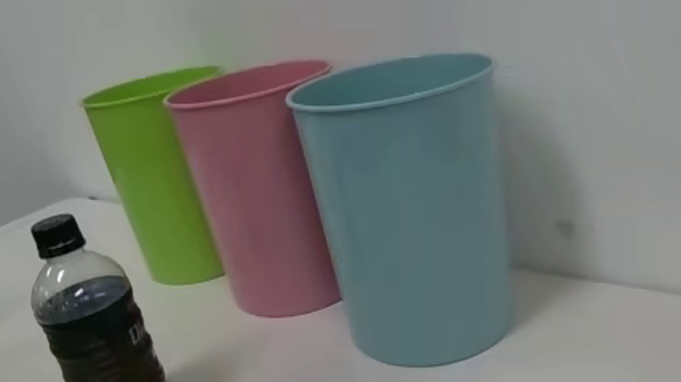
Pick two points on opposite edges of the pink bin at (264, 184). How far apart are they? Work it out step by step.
Physical size ~ 26.4 cm
Edges: (247, 68), (258, 316)
Apparent size = sqrt((258 - 247)**2 + (316 - 68)**2) = 248 px
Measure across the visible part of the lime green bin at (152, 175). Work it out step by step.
Physical size ~ 25.4 cm
Edges: (150, 75), (154, 279)
Apparent size = sqrt((154 - 150)**2 + (279 - 75)**2) = 204 px
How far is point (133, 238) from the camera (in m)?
0.908
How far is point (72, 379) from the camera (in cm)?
45.8
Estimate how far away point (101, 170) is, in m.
1.072
